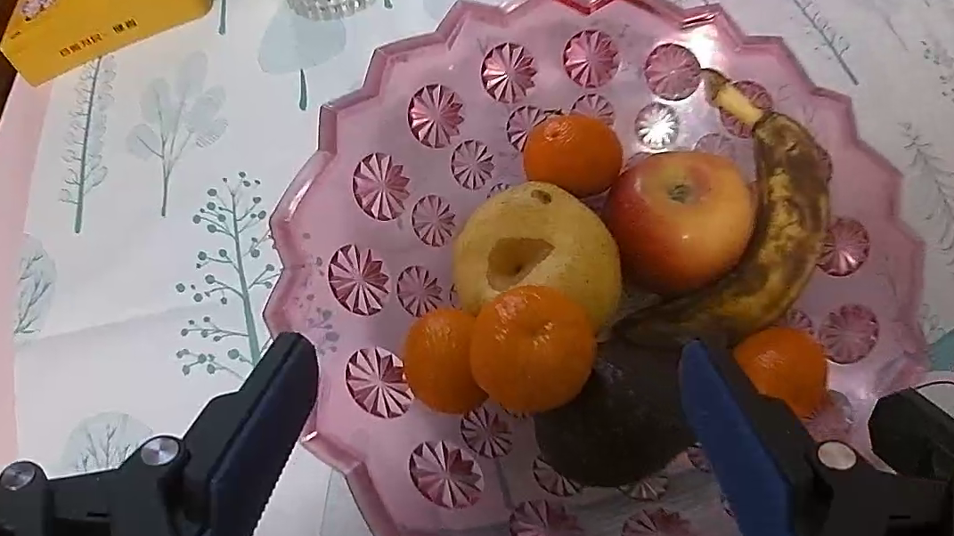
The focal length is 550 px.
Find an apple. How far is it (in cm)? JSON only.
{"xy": [679, 218], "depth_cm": 21.4}
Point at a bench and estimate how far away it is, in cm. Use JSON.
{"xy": [140, 174], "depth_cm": 28.6}
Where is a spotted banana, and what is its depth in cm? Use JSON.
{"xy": [772, 236], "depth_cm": 21.8}
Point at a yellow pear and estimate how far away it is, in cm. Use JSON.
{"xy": [541, 245], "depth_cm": 20.5}
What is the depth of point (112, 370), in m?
0.232
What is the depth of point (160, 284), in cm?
25.5
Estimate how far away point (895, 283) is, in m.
0.193
